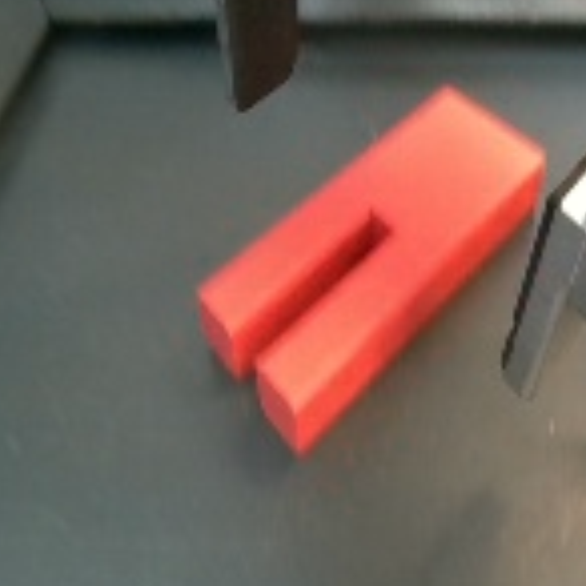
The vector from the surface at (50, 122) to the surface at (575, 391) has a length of 19.4 cm.
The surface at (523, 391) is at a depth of 13.2 cm.
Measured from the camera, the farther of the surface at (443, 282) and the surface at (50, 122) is the surface at (50, 122).
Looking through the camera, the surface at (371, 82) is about 24.0 cm away.
